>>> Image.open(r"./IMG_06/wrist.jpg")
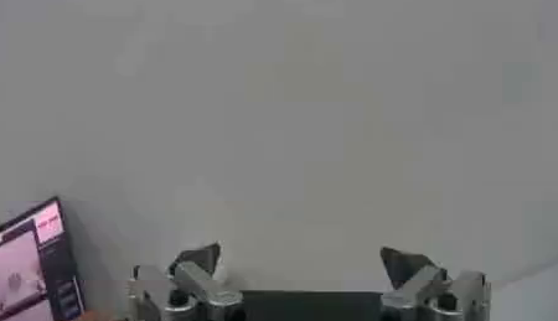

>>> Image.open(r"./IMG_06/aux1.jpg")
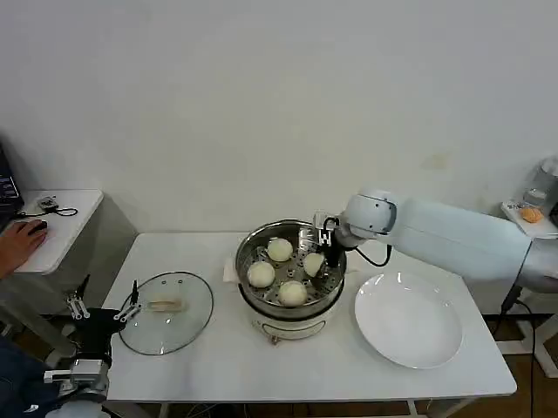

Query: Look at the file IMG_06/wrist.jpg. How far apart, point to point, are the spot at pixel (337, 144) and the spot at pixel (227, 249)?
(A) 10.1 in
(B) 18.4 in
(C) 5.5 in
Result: A
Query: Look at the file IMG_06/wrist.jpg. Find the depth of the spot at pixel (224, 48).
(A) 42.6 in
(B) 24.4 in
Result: B
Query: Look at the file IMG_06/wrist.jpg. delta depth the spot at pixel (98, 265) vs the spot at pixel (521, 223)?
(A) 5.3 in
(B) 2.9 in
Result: A
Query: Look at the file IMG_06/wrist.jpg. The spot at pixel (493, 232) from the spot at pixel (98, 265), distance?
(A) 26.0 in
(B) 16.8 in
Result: A
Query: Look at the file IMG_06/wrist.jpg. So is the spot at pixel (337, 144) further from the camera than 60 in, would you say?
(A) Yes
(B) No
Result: B
